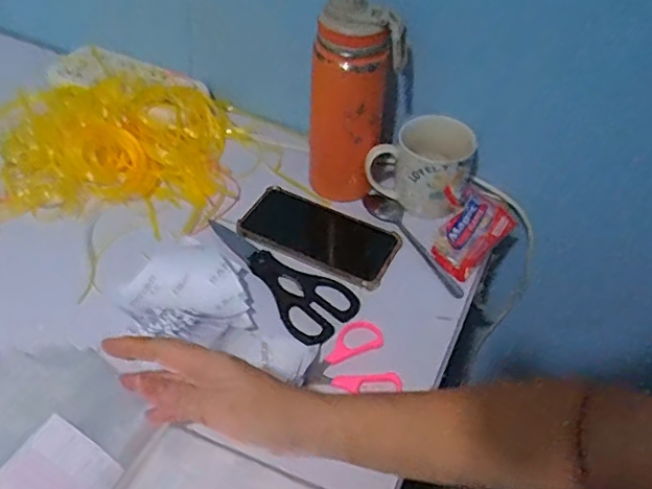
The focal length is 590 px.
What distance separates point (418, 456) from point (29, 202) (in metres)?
0.50

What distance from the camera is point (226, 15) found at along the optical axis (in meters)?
0.71

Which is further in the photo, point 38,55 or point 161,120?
point 38,55

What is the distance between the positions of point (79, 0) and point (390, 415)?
28.38 inches

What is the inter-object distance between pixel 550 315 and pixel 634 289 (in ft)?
0.40

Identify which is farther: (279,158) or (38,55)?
(38,55)

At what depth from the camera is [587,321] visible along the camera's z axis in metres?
0.80

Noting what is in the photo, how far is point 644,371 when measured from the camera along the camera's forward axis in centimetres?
81.3

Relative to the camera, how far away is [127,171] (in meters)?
0.70

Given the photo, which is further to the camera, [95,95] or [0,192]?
[95,95]

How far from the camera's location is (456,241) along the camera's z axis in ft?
2.08

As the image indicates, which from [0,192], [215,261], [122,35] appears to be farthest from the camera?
[122,35]

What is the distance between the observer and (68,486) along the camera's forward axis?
1.357ft

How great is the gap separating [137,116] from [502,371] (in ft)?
2.10

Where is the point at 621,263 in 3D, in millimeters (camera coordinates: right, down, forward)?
(346, 23, 697)

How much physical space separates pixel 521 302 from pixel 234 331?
1.487 feet

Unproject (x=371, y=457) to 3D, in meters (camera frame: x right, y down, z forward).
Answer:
(0.031, 0.145, 0.406)

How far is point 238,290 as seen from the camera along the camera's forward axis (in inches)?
22.33

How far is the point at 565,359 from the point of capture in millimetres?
859

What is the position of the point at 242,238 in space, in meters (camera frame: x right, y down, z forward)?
(-0.089, -0.006, 0.637)

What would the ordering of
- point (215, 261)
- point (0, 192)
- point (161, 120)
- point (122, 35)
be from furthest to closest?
point (122, 35), point (161, 120), point (0, 192), point (215, 261)

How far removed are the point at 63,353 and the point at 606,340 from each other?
674mm

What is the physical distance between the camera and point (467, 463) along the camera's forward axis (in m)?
0.41
